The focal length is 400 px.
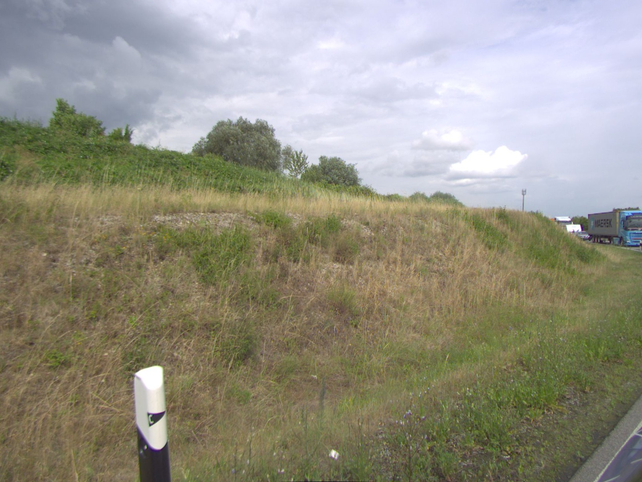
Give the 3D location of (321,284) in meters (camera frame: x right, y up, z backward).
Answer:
(0.01, -0.75, -7.20)

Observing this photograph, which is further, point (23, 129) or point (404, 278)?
point (23, 129)

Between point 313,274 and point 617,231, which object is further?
point 617,231

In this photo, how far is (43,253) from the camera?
17.6 ft

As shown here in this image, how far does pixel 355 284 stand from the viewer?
7371 mm

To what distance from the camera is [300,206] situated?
32.7ft

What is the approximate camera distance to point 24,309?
454 cm

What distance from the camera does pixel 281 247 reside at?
7499mm

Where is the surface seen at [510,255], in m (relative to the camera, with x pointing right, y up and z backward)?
(6.51, -0.47, -13.52)

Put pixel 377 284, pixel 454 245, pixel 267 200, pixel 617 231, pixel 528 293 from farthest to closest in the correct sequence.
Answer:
pixel 617 231 > pixel 454 245 > pixel 528 293 > pixel 267 200 > pixel 377 284

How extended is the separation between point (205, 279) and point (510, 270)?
935 cm

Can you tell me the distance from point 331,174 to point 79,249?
6801cm

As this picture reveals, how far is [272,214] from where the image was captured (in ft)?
27.4

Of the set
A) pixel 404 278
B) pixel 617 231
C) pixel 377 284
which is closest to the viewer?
pixel 377 284

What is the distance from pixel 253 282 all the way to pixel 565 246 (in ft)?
64.9

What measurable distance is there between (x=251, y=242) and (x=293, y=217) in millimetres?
1557

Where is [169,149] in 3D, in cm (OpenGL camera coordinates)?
(-908, 527, -2394)

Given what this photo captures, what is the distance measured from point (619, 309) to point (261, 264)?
22.9 ft

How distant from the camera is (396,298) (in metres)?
7.79

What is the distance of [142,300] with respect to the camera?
5.35 m

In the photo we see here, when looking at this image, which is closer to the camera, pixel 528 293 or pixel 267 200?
pixel 267 200

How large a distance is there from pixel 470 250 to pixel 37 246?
1071 centimetres

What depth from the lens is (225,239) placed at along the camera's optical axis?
691 cm
